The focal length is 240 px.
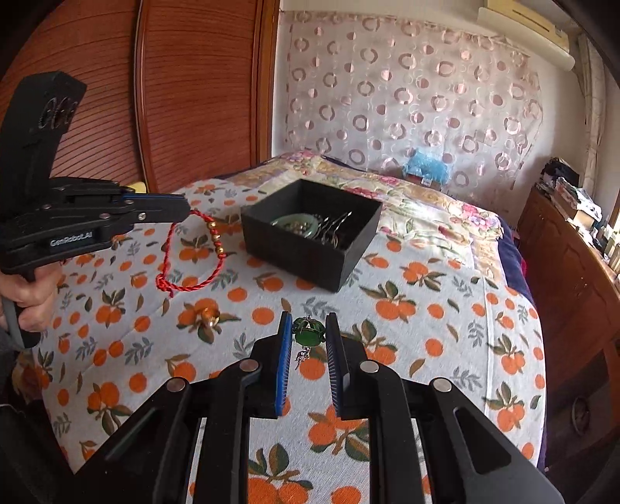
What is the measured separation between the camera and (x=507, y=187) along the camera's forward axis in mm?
1402

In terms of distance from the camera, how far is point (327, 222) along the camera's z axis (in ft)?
0.982

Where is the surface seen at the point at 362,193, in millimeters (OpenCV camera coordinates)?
(274, -349, 1167)

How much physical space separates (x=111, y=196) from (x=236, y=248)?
0.179 metres

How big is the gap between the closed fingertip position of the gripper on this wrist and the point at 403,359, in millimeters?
118

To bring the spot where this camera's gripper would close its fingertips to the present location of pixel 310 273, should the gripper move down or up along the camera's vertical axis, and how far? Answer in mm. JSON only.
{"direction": "up", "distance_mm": 24}

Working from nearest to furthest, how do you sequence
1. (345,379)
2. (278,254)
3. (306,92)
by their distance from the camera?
(345,379)
(278,254)
(306,92)

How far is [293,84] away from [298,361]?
7.745 feet

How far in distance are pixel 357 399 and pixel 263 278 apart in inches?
8.08

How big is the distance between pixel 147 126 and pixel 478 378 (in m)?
1.121

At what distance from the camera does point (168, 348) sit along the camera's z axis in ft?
0.603

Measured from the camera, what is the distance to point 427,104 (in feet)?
4.702

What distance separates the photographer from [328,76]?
5.312ft

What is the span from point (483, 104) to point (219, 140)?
6.300ft

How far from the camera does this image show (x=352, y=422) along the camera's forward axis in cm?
15.0

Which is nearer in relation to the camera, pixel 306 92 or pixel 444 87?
pixel 444 87

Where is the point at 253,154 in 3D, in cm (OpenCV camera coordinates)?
(-33.9, -65.8, 133.3)

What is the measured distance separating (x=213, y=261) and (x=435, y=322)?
26.5 cm

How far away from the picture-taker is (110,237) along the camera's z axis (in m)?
0.094

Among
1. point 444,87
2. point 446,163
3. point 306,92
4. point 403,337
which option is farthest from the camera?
point 306,92

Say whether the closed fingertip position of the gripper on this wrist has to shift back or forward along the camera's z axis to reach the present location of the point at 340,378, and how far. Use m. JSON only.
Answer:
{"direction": "back", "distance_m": 0.054}

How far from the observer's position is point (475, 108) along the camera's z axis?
1234mm

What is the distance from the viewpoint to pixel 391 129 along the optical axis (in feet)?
5.569

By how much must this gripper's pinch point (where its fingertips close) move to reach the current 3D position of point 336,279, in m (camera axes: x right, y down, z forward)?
(0.027, -0.019, 0.106)

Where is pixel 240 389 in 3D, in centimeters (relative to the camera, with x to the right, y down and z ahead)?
(-2.2, 4.1, 6.6)

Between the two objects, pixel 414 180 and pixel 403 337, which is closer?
pixel 403 337

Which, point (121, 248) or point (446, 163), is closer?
point (121, 248)
